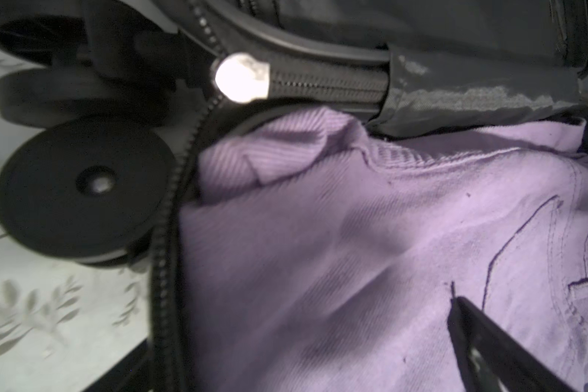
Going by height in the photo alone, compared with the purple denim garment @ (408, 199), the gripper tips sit lower.
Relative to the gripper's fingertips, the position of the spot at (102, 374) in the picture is lower.
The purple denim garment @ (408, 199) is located 2.3 inches from the end effector's fingertips.
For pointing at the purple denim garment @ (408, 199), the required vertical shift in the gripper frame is up.
